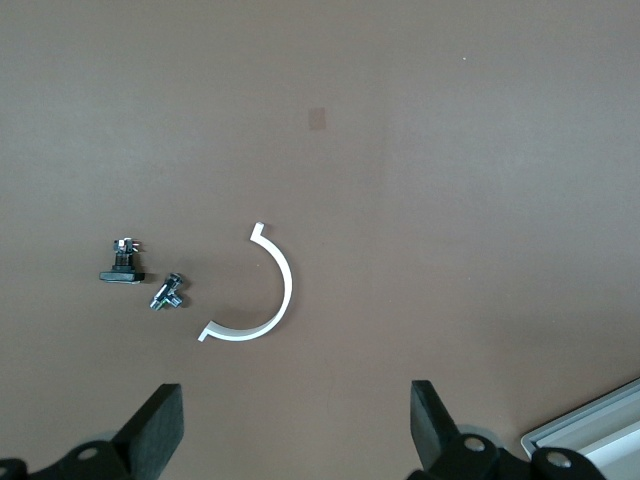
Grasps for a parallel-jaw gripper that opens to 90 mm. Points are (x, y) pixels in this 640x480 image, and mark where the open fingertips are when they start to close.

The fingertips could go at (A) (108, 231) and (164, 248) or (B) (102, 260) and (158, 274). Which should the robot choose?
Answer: B

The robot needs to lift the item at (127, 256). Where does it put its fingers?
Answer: [[104, 262], [154, 267]]

